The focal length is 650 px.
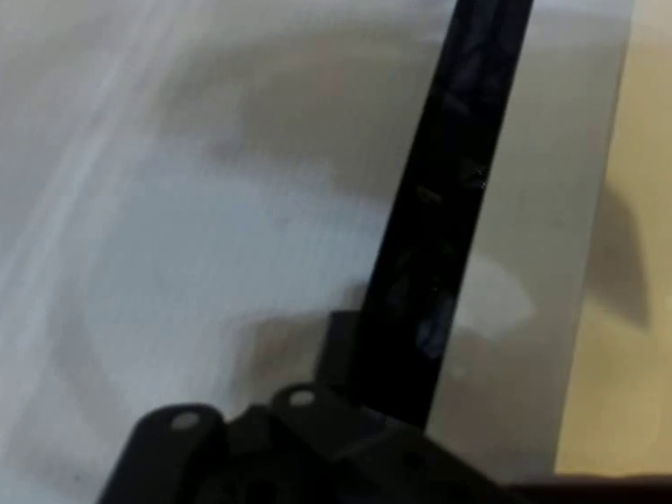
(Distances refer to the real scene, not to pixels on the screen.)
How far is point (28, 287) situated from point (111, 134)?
41 mm

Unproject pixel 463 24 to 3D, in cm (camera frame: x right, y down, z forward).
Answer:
(4.5, -7.9, 22.7)

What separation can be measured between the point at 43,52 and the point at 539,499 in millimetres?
147

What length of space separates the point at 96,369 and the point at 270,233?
5.4 centimetres

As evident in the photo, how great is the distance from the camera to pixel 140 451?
0.103 m

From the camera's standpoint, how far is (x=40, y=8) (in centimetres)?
16.6

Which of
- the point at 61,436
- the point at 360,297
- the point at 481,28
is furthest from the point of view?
the point at 481,28

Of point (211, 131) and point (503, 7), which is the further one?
point (503, 7)

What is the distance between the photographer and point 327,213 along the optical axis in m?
0.190

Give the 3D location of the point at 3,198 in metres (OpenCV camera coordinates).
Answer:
(-0.072, -0.012, 0.154)

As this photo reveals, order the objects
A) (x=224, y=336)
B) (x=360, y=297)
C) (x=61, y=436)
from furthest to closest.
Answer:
(x=360, y=297) → (x=224, y=336) → (x=61, y=436)

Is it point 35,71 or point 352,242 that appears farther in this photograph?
point 352,242

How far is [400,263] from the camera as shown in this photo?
0.649 feet

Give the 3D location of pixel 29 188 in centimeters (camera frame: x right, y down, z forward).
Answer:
(-6.8, -1.4, 15.7)

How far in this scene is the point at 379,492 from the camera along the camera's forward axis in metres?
0.086

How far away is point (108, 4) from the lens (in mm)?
174

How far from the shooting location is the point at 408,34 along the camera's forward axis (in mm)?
216

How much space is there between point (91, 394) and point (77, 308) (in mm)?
20

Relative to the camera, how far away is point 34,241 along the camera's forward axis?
0.508ft

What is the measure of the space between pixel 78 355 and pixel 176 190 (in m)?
0.046

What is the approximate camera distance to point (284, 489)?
116 millimetres

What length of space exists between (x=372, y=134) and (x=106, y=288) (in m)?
0.089

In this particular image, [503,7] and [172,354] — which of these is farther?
[503,7]
